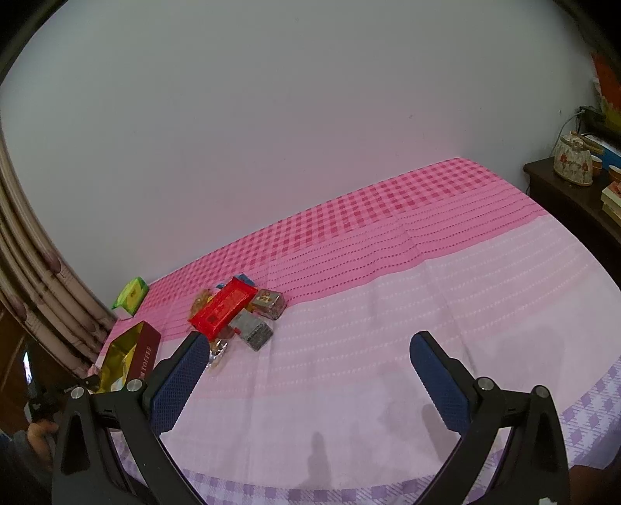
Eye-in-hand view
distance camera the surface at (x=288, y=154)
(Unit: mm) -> 484 mm
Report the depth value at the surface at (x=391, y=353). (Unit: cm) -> 22.3 cm
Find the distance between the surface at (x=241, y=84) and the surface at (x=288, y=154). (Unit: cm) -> 19.7 cm
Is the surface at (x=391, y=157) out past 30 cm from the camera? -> yes
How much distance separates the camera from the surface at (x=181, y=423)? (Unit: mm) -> 246 mm
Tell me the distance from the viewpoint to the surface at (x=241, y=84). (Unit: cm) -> 38.0 cm
